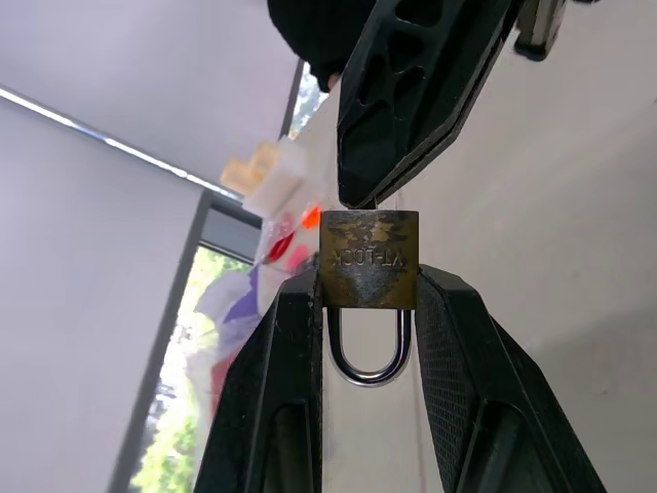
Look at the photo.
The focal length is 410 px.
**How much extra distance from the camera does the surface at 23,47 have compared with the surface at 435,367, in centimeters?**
77.5 cm.

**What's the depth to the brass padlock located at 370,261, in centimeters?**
9.8 cm.

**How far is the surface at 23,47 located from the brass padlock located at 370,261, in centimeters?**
109.8 cm.

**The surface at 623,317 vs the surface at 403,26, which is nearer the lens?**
The surface at 403,26.

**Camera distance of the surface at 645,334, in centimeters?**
17.4 cm.

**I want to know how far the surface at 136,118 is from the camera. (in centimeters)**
93.5 cm.

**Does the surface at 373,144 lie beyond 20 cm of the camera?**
No.

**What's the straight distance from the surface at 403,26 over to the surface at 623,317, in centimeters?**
17.6 cm.

